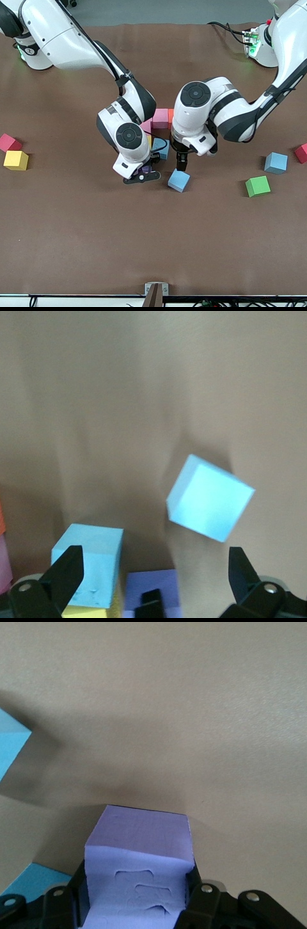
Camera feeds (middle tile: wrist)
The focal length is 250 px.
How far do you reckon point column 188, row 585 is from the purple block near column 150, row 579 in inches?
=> Point column 188, row 585 and the purple block near column 150, row 579 are 2.2 in apart.
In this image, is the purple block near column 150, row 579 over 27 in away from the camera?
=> nope
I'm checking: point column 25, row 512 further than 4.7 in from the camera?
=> yep
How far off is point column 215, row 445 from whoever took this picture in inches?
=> The depth of point column 215, row 445 is 11.0 in.
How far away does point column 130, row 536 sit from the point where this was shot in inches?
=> The distance between the camera and point column 130, row 536 comes out to 11.8 in.
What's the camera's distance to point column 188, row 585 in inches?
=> Point column 188, row 585 lies at roughly 12.3 in from the camera.
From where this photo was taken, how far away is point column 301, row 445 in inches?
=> Point column 301, row 445 lies at roughly 11.0 in from the camera.
